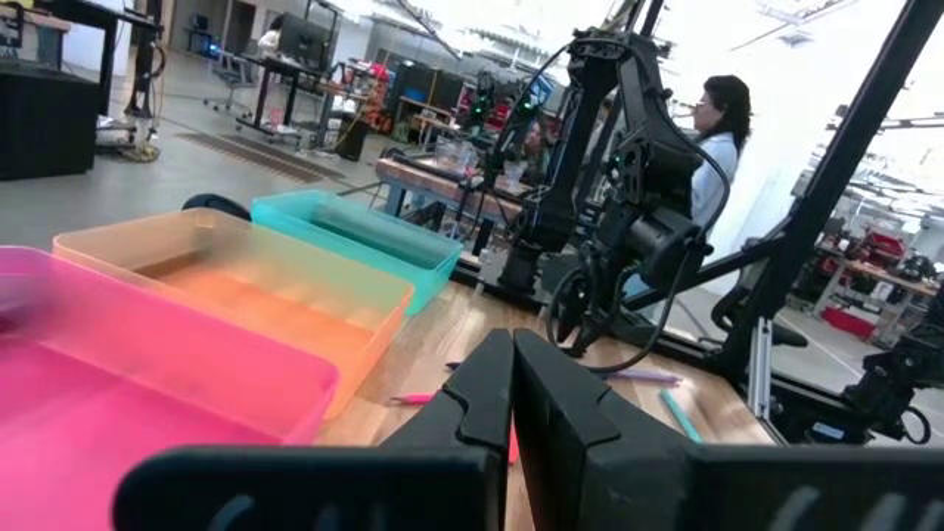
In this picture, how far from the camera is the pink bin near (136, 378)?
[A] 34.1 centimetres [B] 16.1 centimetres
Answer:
[A] 34.1 centimetres
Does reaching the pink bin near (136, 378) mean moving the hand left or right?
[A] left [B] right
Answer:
[A] left
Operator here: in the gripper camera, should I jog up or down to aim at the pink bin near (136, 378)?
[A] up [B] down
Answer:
[B] down
